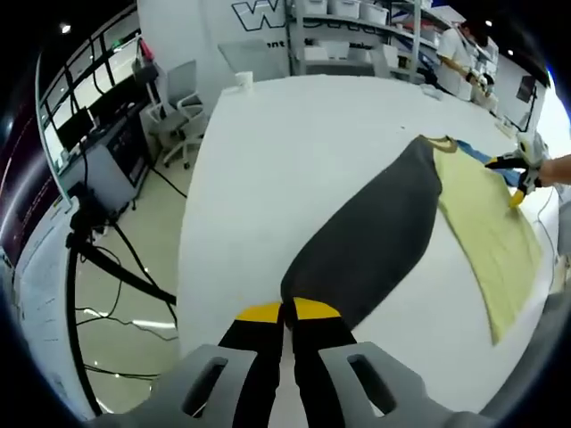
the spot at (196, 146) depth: 1850 mm
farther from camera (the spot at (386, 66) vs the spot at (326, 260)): the spot at (386, 66)
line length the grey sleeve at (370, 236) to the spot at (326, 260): 61 mm
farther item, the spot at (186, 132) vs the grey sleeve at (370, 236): the spot at (186, 132)
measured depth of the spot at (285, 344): 147 mm
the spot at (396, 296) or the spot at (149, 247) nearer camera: the spot at (396, 296)
